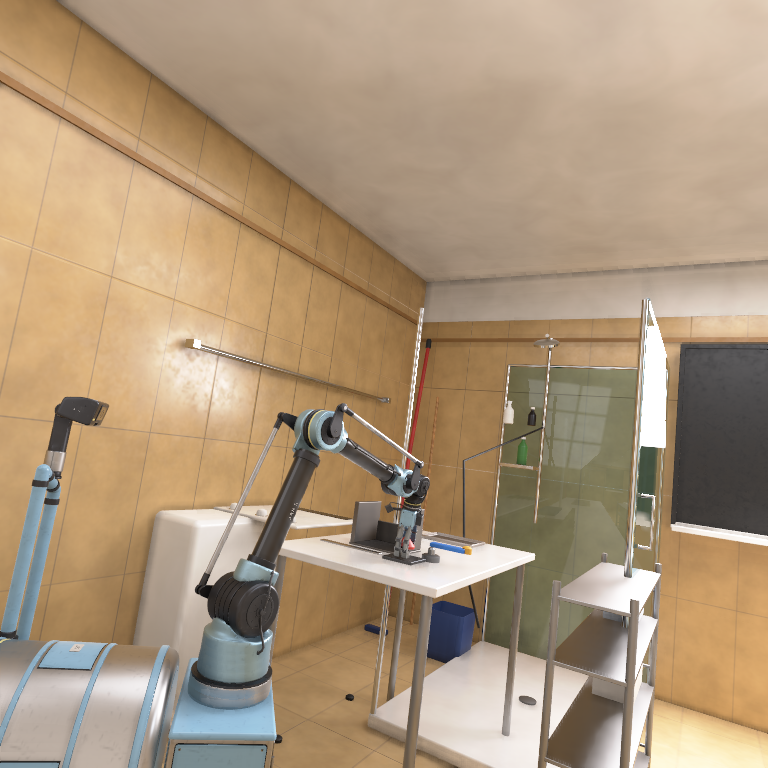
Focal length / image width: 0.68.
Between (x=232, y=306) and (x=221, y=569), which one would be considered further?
(x=232, y=306)

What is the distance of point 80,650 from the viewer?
1253 mm

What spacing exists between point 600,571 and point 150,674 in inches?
63.55

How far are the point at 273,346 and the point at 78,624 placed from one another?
155.4 centimetres

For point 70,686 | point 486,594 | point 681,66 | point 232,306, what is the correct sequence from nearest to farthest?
point 70,686 → point 681,66 → point 232,306 → point 486,594

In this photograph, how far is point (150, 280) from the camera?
2.298 metres

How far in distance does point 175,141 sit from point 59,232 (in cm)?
71.0

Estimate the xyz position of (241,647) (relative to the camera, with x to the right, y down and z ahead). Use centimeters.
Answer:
(-33.9, 62.7, 127.1)

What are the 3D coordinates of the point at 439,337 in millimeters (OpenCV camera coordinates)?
(452, -379, 4349)

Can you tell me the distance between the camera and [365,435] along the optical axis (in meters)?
3.789

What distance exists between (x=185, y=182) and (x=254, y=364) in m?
0.922

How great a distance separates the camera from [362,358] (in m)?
3.716

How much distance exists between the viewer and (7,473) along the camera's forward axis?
6.097 feet

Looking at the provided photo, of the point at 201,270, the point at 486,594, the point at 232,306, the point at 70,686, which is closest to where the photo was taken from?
the point at 70,686

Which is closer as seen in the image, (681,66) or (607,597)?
(607,597)

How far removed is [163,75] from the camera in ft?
7.446

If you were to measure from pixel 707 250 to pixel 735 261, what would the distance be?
26.3 cm

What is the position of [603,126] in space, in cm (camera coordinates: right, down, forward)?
(92.0, -107.9, 223.8)

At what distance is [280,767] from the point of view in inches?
80.77

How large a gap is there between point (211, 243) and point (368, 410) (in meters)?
1.675

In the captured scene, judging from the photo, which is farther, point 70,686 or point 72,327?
point 72,327

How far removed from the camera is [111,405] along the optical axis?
7.124ft

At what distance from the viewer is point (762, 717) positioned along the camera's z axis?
9.583ft
